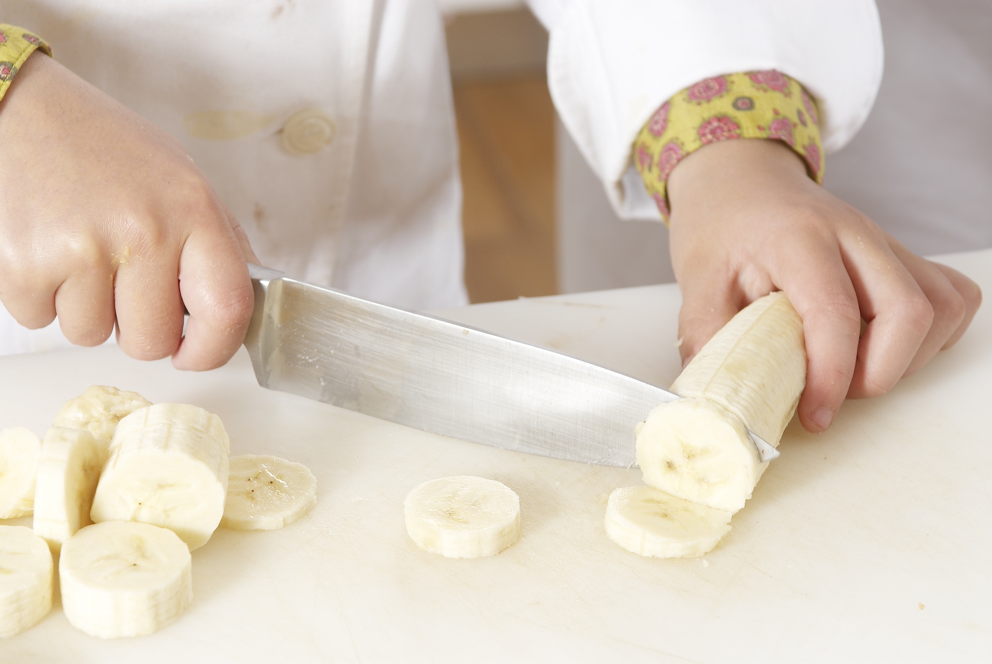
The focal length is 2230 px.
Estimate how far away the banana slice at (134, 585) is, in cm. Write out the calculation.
Endpoints: (60, 580), (192, 580)
Physical size ≈ 3.4 cm
Size in the image = 192 - 60 = 132 px
Depth = focal length × physical size / size in the image = 2230 × 3.4 / 132 = 57.4 cm
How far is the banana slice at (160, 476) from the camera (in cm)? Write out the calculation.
Endpoints: (191, 404), (156, 525)
Physical size ≈ 3.3 cm
Size in the image = √((191 - 156)² + (525 - 404)²) = 126 px
Depth = focal length × physical size / size in the image = 2230 × 3.3 / 126 = 58.4 cm
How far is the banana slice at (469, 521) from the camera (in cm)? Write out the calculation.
Endpoints: (404, 516), (520, 516)
Physical size ≈ 3.1 cm
Size in the image = 520 - 404 = 116 px
Depth = focal length × physical size / size in the image = 2230 × 3.1 / 116 = 59.6 cm
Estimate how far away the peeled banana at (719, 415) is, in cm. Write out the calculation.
Endpoints: (792, 306), (649, 485)
Physical size ≈ 6.3 cm
Size in the image = √((792 - 649)² + (485 - 306)²) = 229 px
Depth = focal length × physical size / size in the image = 2230 × 6.3 / 229 = 61.3 cm
